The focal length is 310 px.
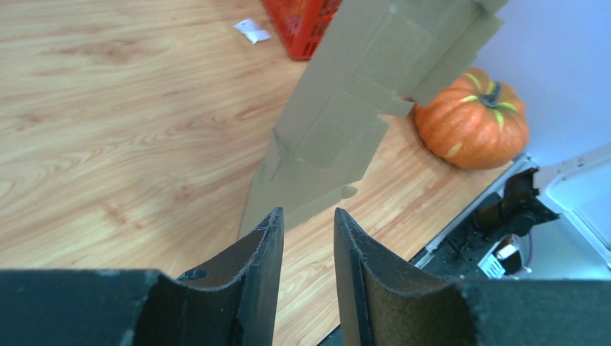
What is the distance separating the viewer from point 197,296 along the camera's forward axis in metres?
0.042

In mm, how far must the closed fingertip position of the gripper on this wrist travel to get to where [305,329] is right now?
328

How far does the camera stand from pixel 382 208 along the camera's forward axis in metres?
0.553

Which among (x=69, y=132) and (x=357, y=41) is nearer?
(x=357, y=41)

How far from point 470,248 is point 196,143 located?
1.693 ft

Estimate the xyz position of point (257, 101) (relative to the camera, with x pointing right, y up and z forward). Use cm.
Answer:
(-9.7, 13.6, 56.6)

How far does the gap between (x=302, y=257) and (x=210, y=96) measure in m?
0.311

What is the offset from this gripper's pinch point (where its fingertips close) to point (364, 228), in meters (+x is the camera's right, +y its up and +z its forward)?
(0.091, -0.070, 0.372)

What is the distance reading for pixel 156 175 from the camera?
0.442 metres

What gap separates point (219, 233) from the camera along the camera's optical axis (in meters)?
0.436

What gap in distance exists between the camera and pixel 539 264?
2.031ft

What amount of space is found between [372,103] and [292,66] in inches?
18.51

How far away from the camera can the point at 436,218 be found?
0.587 metres

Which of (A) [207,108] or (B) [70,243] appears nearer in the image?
(B) [70,243]

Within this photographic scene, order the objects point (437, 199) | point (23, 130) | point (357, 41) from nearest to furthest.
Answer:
point (357, 41)
point (23, 130)
point (437, 199)

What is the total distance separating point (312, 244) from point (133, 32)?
1.564ft

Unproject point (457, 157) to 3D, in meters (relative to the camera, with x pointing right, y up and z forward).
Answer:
(0.283, 0.036, 0.601)

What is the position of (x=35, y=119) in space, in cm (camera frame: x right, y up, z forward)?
(-37.5, 7.7, 41.9)

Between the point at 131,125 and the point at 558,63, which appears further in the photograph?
the point at 558,63

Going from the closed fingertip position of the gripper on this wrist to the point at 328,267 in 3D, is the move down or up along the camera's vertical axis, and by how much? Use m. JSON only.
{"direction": "down", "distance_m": 0.119}

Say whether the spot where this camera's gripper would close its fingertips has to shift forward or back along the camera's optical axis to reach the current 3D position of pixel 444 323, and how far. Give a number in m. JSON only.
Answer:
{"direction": "back", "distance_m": 0.115}

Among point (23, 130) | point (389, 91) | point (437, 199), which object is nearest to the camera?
point (389, 91)

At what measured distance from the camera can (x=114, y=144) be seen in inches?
17.35

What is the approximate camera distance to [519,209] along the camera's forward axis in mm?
501

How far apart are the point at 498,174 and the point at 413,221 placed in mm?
302

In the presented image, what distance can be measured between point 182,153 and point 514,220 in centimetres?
54.2

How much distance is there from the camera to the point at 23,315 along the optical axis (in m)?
0.030
